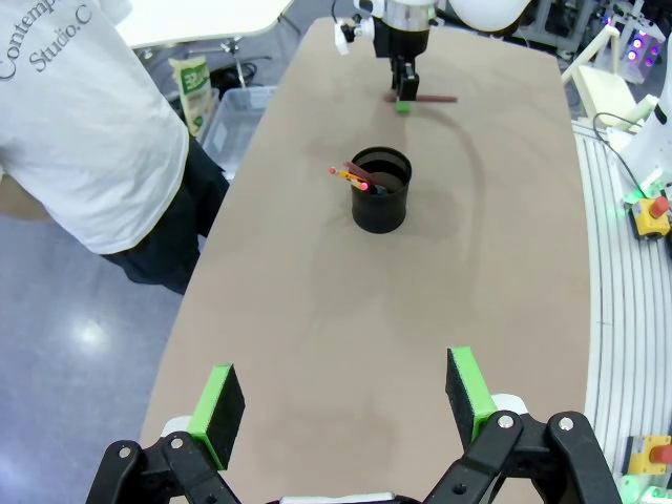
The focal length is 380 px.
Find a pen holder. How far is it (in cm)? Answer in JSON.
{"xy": [379, 214], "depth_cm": 51.2}
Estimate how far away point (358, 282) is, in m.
0.529
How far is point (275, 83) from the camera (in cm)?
209.8
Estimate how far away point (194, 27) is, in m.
0.868
